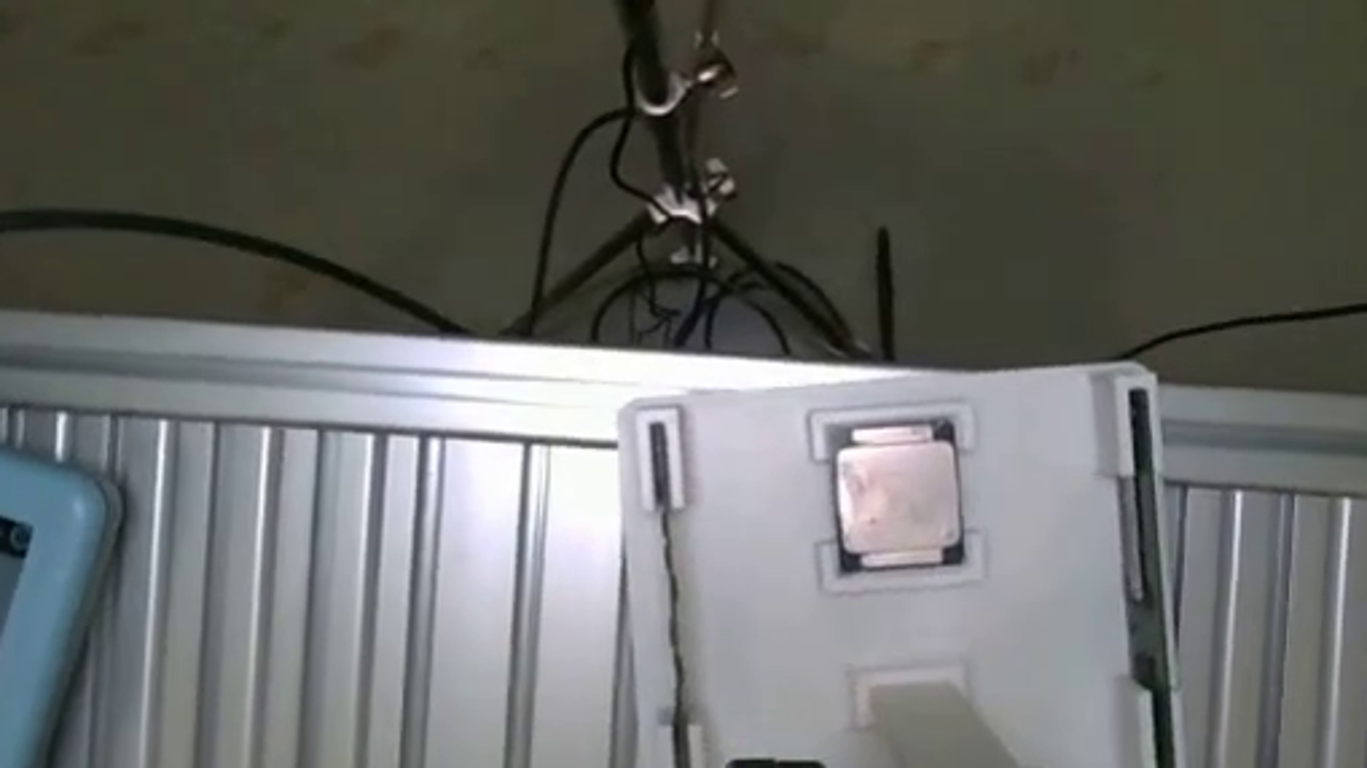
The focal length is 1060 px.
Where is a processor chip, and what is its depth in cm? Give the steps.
Position in the image: (898, 473)
Edges: (893, 427), (903, 564)
Size in the image = √((903 - 893)² + (564 - 427)²) = 137 px
Physical size ≈ 4.9 cm
Depth = focal length × physical size / size in the image = 1060 × 4.9 / 137 = 37.9 cm
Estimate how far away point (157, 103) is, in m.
1.27
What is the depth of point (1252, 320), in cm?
124.8
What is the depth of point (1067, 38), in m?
1.27
